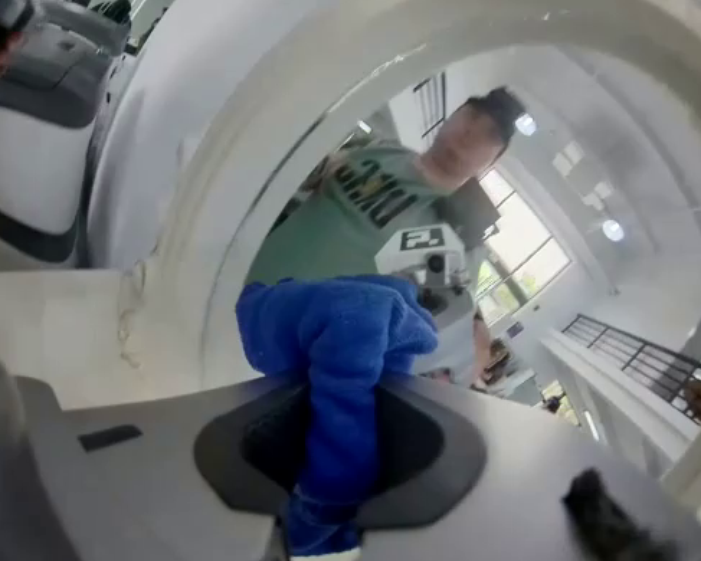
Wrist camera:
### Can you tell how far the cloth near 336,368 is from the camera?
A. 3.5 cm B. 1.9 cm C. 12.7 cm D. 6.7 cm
D. 6.7 cm

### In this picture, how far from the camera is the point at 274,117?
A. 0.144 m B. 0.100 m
B. 0.100 m

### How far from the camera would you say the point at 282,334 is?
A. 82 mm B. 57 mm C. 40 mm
A. 82 mm

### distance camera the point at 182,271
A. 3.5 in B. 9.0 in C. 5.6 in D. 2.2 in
C. 5.6 in

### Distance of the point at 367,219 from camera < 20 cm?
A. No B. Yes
A. No

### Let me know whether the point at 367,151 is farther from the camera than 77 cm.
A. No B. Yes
A. No

